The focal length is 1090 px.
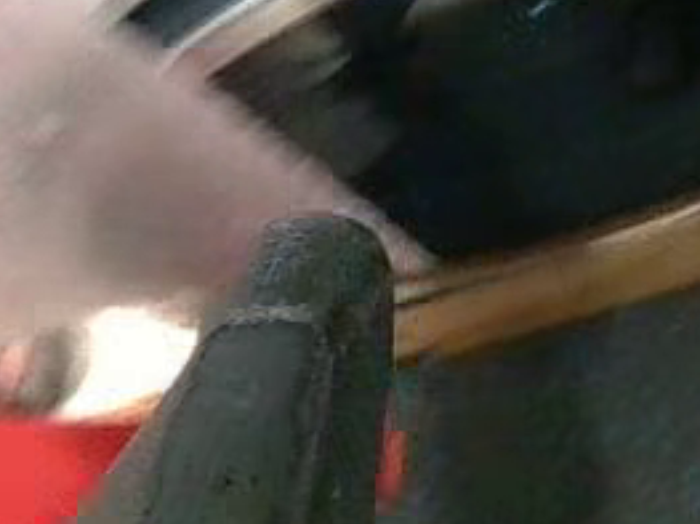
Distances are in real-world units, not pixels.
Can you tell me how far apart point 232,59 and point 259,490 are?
244 millimetres

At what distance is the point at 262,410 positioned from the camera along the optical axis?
69mm

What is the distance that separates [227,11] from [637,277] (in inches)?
20.83

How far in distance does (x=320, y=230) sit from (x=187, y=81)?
0.218 metres

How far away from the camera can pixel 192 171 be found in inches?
13.16

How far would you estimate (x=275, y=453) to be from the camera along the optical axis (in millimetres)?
67

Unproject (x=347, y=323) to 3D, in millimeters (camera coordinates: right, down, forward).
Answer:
(0, 4, 80)

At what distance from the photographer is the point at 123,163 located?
324 millimetres

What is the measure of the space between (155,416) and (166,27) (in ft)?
0.748

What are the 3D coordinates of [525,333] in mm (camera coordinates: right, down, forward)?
(123, 50, 751)

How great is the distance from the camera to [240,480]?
66mm

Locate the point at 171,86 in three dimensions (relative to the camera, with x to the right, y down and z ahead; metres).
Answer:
(-0.048, -0.048, 0.301)

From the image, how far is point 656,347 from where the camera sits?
2.400ft

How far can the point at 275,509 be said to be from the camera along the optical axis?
64mm

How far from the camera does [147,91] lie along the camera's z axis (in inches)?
11.88

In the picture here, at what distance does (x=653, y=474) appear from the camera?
2.326ft
